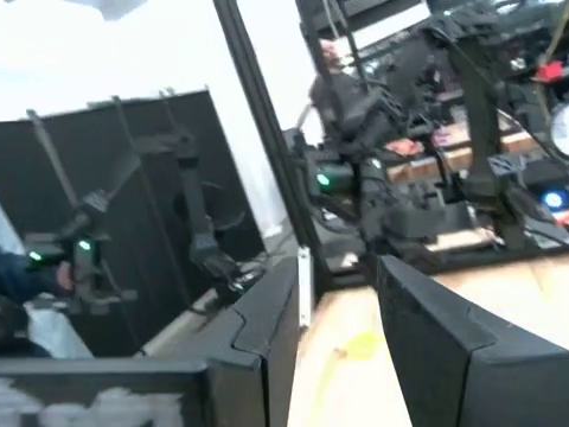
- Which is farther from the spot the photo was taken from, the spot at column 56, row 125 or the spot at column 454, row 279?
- Probably the spot at column 56, row 125.
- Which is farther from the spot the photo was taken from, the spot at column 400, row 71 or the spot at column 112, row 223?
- Probably the spot at column 112, row 223.
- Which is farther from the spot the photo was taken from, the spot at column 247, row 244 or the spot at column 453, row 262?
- Probably the spot at column 247, row 244.
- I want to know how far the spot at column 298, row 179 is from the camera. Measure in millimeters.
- Approximately 728 millimeters.
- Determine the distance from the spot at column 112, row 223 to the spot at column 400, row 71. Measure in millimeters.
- That's roughly 2633 millimeters.
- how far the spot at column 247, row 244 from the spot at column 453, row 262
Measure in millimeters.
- 2943 millimeters or so.
